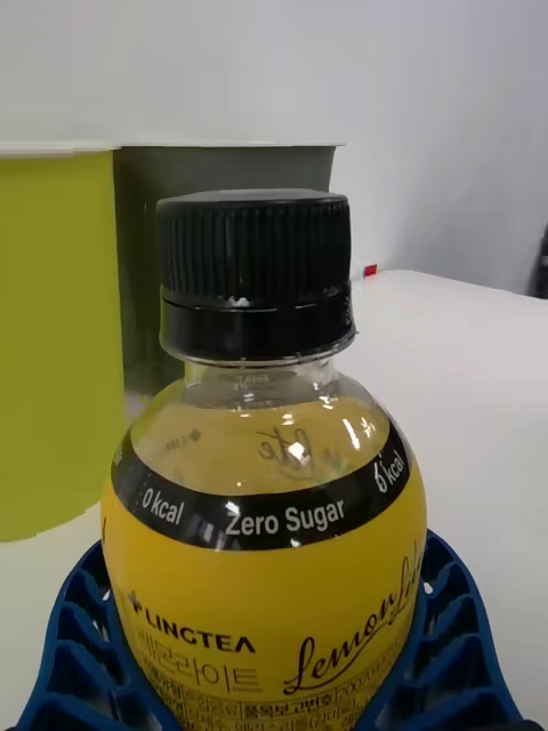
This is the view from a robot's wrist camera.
What depth would a depth sensor at the camera report for the bottle located at (268, 572)? Use millimetres. 77
What's the distance from my viewpoint to the spot at (461, 464)? Use millimetres. 361
Of the two, the spot at (418, 377) and the spot at (186, 591), which one is farther back? spot at (418, 377)
Say which is nearer to the lens: the spot at (307, 17) or the spot at (19, 238). spot at (19, 238)
